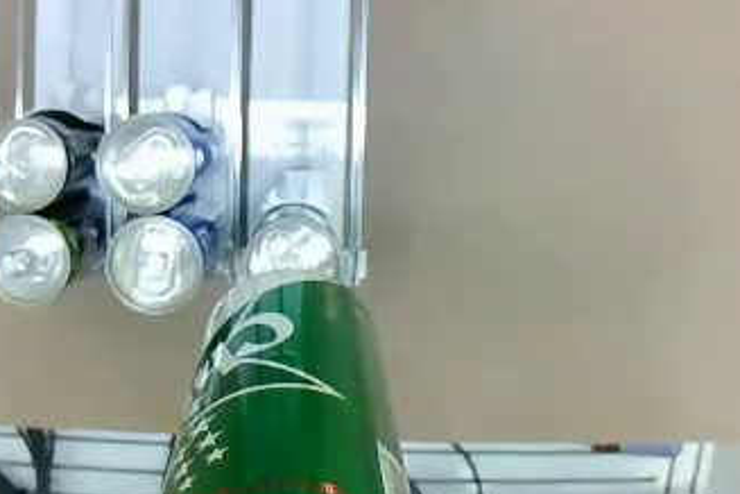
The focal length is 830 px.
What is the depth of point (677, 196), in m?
0.559
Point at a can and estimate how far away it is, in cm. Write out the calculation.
Pixel: (152, 157)
Endpoints: (120, 124), (189, 193)
Size in pixels = √((189 - 120)² + (193 - 124)²) = 98 px
Real size ≈ 5.1 cm
Distance from the camera = focal length × real size / size in pixels = 830 × 5.1 / 98 = 43.2 cm
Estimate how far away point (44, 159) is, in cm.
42.9
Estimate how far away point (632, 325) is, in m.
0.581
